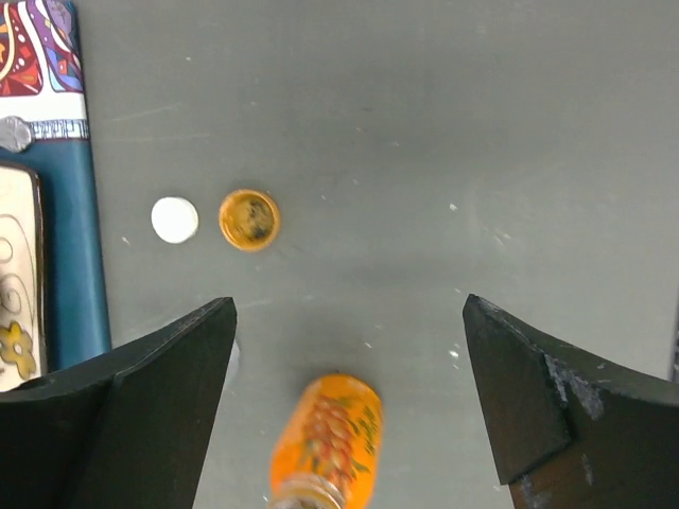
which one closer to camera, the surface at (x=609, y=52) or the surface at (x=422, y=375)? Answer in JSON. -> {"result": "surface at (x=609, y=52)"}
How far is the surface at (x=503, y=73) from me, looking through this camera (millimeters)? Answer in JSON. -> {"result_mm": 239}
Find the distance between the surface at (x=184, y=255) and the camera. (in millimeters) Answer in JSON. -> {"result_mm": 305}
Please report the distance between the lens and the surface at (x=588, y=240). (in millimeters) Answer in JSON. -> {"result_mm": 251}
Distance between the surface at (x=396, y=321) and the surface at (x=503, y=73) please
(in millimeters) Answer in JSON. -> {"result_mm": 168}
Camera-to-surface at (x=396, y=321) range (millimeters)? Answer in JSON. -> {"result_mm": 286}
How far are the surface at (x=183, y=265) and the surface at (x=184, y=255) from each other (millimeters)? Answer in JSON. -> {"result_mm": 8}
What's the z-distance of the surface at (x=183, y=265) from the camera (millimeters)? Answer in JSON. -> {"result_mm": 307}
